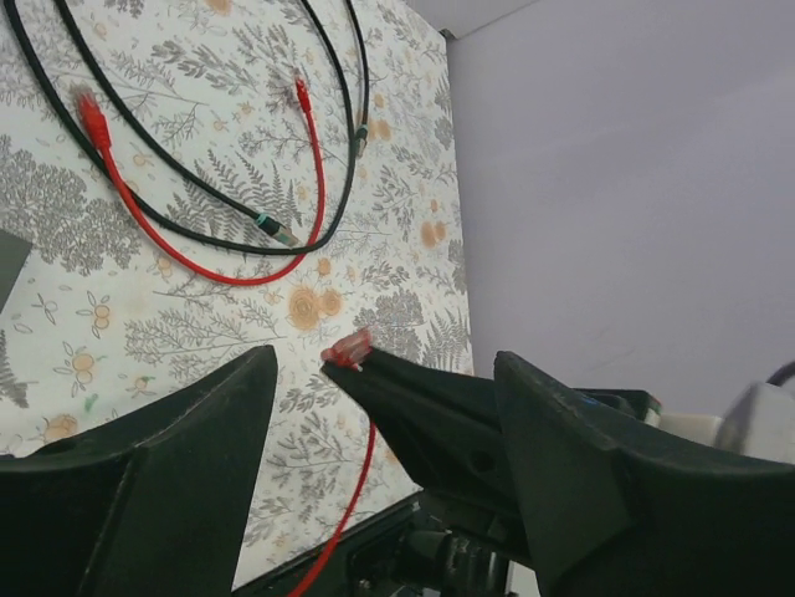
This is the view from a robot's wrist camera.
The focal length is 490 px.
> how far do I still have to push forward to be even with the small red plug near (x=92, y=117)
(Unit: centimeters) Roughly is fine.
23 centimeters.
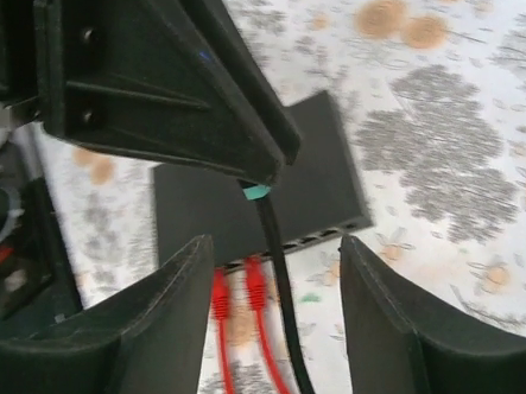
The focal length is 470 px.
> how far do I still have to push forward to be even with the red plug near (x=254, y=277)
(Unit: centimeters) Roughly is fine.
7 centimeters.
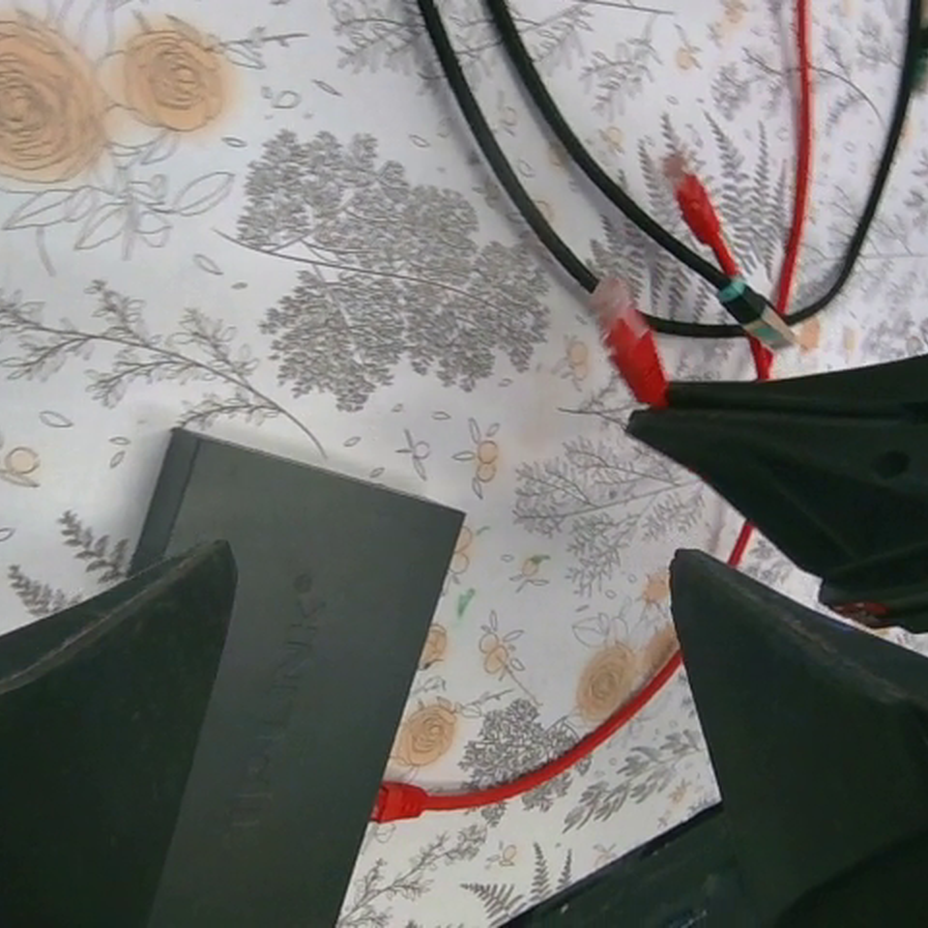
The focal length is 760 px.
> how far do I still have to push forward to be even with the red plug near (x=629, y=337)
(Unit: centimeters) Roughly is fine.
9 centimeters.
